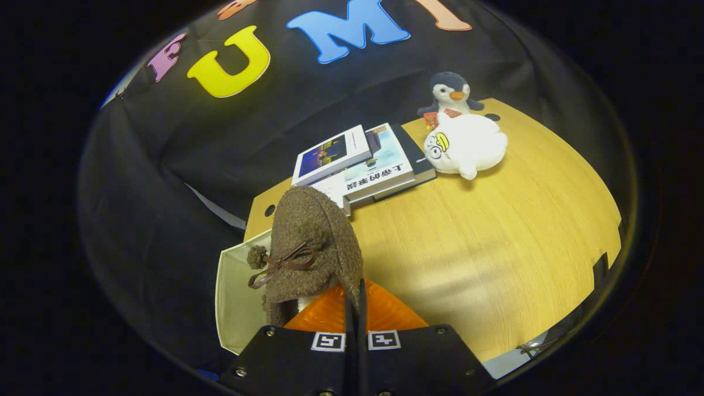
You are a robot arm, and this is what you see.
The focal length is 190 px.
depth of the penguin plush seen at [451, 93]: 0.343 m.
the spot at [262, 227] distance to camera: 0.631 m.
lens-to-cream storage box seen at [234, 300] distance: 0.289 m.
